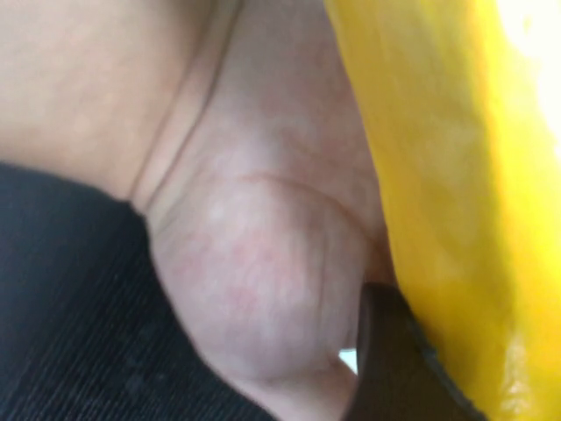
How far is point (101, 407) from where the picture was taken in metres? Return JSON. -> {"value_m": 0.302}
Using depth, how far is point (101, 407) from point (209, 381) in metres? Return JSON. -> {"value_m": 0.064}
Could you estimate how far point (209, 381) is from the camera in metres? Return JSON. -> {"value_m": 0.298}
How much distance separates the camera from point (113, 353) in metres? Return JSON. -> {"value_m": 0.301}
